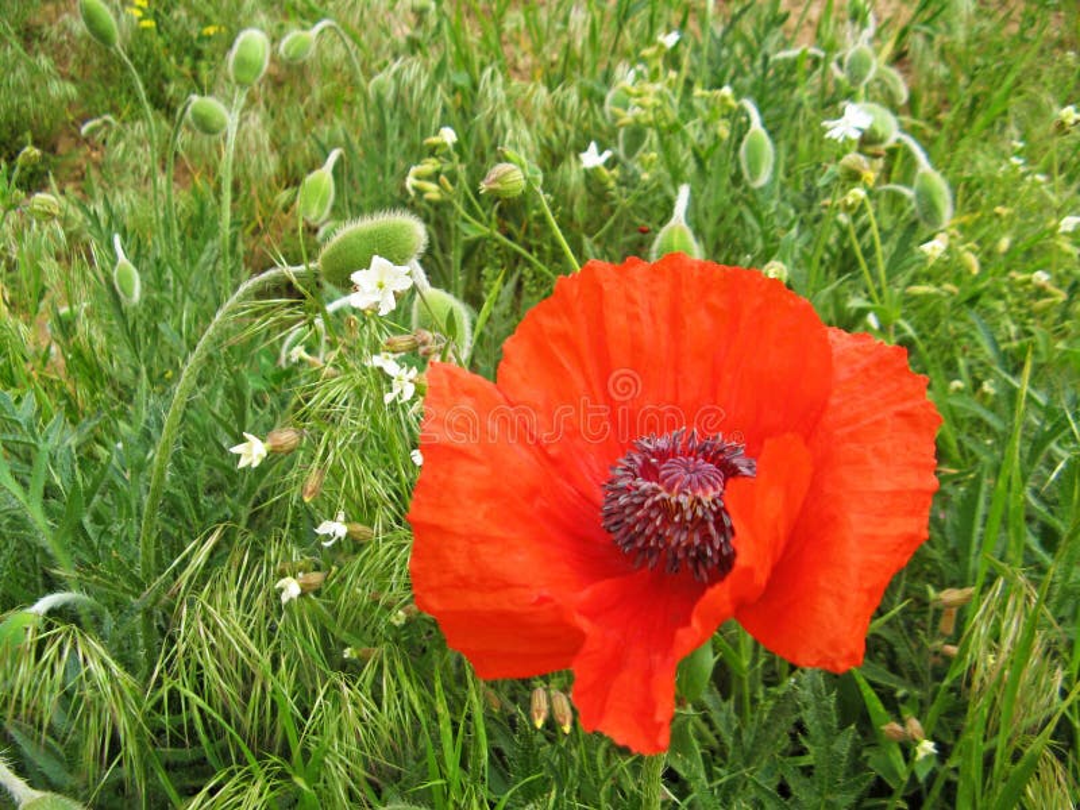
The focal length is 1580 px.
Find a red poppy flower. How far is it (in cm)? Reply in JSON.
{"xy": [668, 485], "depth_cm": 34.3}
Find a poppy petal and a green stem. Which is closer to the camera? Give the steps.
Poppy petal: at (853, 508), depth ≈ 32.2 cm
Green stem: at (177, 419), depth ≈ 41.2 cm
Compare the depths: 32.2 < 41.2
Answer: poppy petal
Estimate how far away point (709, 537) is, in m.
0.34
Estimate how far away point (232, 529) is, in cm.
48.7
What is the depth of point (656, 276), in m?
0.37
